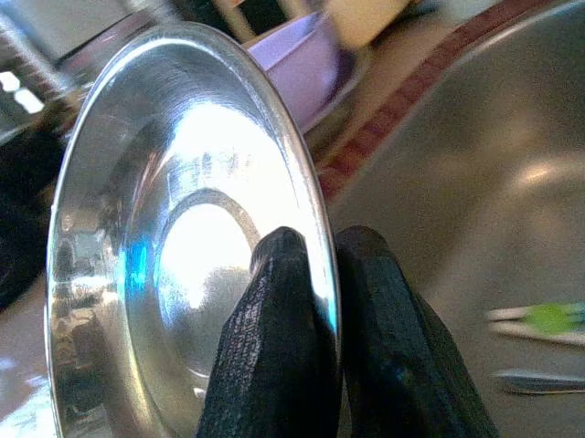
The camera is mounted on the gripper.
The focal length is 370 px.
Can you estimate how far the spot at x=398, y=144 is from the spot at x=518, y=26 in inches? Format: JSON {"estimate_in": 4.7}
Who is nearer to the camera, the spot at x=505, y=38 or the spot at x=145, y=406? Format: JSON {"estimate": "spot at x=145, y=406"}
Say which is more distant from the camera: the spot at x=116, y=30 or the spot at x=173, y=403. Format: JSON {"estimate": "spot at x=116, y=30"}
